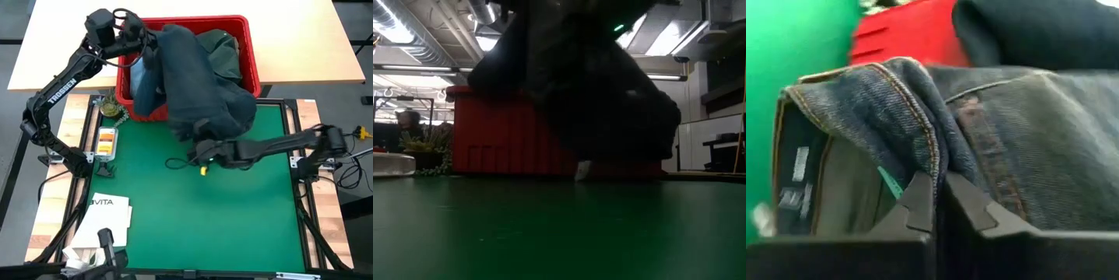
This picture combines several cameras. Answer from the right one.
**Question:** Please tell me the depth of the point at column 767, row 66 as seen from the camera. In meters, please.
**Answer:** 0.261 m

**Question:** Distance, the point at column 961, row 263 to the point at column 754, row 152 (meters)?
**Answer:** 0.261 m

**Question:** farther from camera: the point at column 835, row 44 or the point at column 955, row 58?
**Answer:** The point at column 835, row 44

**Question:** Please tell me the depth of the point at column 962, row 222 as seen from the camera. In meters, please.
**Answer:** 0.070 m

**Question:** Say the depth of the point at column 754, row 152. In meters, please.
**Answer:** 0.245 m

